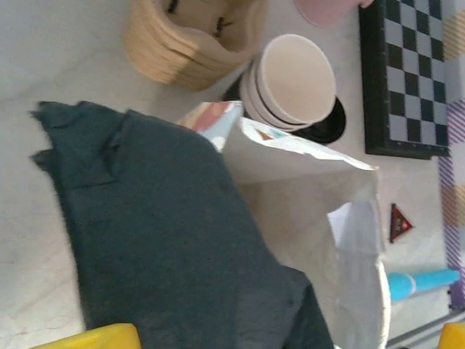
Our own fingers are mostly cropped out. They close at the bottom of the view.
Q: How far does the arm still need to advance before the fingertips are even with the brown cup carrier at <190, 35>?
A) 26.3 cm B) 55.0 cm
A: A) 26.3 cm
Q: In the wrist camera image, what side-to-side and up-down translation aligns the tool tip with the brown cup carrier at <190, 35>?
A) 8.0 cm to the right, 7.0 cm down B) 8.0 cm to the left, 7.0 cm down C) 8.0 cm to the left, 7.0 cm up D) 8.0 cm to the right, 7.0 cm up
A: C) 8.0 cm to the left, 7.0 cm up
